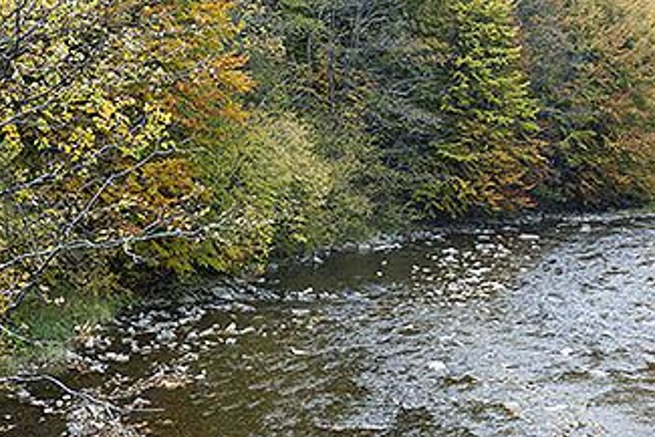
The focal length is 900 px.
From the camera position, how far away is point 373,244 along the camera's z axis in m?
24.7

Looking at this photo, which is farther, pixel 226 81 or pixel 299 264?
pixel 299 264

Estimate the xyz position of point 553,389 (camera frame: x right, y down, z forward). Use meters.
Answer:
(2.82, 2.14, 11.08)

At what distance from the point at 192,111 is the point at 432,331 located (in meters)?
5.48

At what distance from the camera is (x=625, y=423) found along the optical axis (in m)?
9.75

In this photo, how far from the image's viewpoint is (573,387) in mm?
11126

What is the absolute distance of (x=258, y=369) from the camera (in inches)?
476

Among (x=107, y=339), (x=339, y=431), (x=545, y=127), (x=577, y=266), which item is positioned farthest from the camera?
(x=545, y=127)

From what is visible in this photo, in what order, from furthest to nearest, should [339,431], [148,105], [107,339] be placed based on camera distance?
1. [107,339]
2. [339,431]
3. [148,105]

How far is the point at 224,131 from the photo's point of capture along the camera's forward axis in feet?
54.6

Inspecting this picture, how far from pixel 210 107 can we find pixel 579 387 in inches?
303

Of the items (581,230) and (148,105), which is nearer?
(148,105)

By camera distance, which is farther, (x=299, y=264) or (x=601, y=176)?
(x=601, y=176)

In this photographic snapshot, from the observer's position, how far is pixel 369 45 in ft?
88.5

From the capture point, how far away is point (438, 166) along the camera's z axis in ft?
95.6

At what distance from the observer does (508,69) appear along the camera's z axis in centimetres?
3064

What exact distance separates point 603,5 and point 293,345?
28.3 meters

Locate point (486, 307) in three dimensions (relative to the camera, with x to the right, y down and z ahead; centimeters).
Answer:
(289, 161, 1615)

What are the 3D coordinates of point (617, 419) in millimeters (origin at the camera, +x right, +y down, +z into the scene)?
(3245, 2252, 9882)

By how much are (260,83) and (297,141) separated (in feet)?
6.43

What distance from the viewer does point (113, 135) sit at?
15.3 feet

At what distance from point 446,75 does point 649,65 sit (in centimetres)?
1164

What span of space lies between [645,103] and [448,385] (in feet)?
92.3
